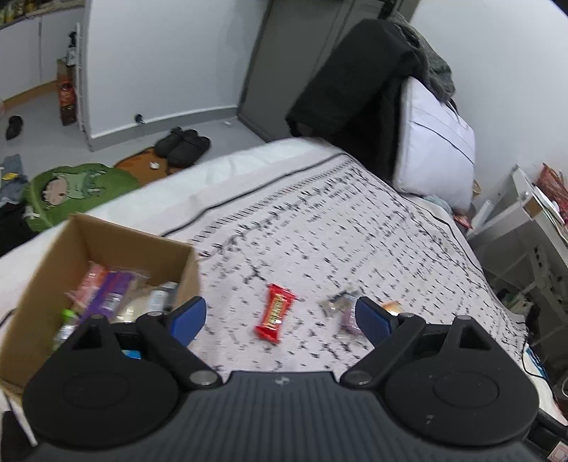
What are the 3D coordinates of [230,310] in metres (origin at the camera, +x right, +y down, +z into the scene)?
(-0.059, 0.085, 0.296)

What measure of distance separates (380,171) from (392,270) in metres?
0.257

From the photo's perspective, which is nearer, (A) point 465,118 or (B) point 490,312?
(B) point 490,312

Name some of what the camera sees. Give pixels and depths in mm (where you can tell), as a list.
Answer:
- yellow-orange pack (391, 306)
- red candy bar (274, 312): 296 mm
- green rug (78, 189): 839 mm
- cardboard box (53, 256)
- clear purple pack (342, 312)

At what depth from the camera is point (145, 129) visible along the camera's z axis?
1.139m

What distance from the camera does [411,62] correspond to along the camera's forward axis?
1.411ft

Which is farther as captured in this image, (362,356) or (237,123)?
(237,123)

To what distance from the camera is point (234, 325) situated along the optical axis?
0.938 feet

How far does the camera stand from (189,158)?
1.100 m

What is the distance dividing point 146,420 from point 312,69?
1.310m

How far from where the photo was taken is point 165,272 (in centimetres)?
26.0

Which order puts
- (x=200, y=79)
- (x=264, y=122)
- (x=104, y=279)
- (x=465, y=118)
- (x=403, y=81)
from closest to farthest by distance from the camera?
1. (x=104, y=279)
2. (x=403, y=81)
3. (x=465, y=118)
4. (x=200, y=79)
5. (x=264, y=122)

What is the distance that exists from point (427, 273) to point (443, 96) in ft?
1.509

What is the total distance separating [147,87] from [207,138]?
0.419 metres

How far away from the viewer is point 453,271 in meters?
0.432

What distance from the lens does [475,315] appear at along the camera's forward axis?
37.7cm

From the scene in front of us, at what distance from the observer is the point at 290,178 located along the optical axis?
1.563ft

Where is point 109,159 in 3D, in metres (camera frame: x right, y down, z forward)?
(-0.794, -0.356, 0.998)
